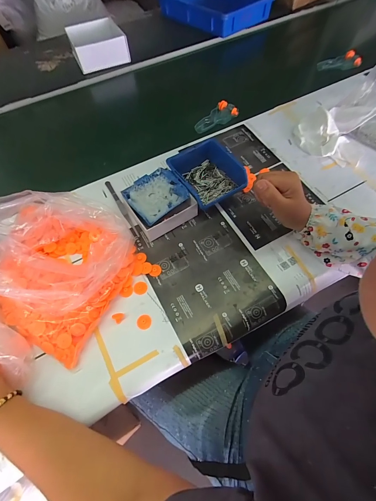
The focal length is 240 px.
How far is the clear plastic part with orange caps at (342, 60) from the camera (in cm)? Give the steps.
Edge pixels: (318, 71), (358, 54)
Physical size ≈ 12.0 cm
Size in pixels = √((358 - 318)² + (71 - 54)²) = 43 px
Distance from the camera = focal length × physical size / size in pixels = 240 × 12.0 / 43 = 67.0 cm
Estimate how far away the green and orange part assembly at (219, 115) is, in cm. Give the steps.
Edge pixels: (196, 132), (234, 105)
Physical size ≈ 11.4 cm
Size in pixels = √((234 - 196)² + (132 - 105)²) = 47 px
Distance from the camera = focal length × physical size / size in pixels = 240 × 11.4 / 47 = 58.2 cm
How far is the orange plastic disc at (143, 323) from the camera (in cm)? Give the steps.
Edge pixels: (144, 314), (144, 330)
Physical size ≈ 2.5 cm
Size in pixels = 330 - 314 = 16 px
Distance from the camera = focal length × physical size / size in pixels = 240 × 2.5 / 16 = 37.5 cm
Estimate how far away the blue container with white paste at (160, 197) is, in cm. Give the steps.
Edge pixels: (134, 211), (177, 179)
Physical size ≈ 10.3 cm
Size in pixels = √((177 - 134)² + (211 - 179)²) = 54 px
Distance from the camera = focal length × physical size / size in pixels = 240 × 10.3 / 54 = 45.8 cm
